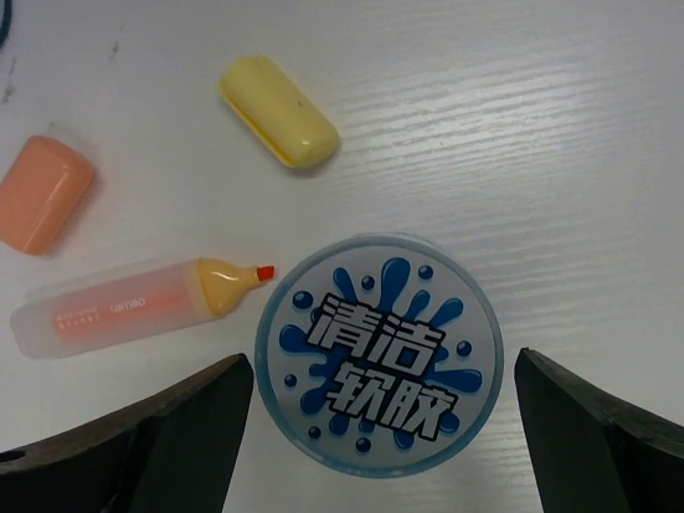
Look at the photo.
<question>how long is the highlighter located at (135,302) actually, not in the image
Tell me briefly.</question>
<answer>It's about 11 cm long.</answer>
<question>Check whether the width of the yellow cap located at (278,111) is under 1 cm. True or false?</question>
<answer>false</answer>
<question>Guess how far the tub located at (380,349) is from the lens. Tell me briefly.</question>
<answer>The tub located at (380,349) sits about 13 cm away.</answer>
